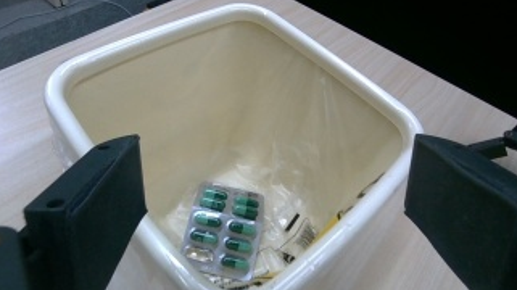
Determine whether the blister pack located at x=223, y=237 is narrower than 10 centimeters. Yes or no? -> Yes.
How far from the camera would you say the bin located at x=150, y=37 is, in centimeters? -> Around 20.7 centimeters.
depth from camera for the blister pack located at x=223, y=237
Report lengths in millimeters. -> Around 270 millimeters.
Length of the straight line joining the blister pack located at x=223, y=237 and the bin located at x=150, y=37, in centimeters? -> Around 15.6 centimeters.
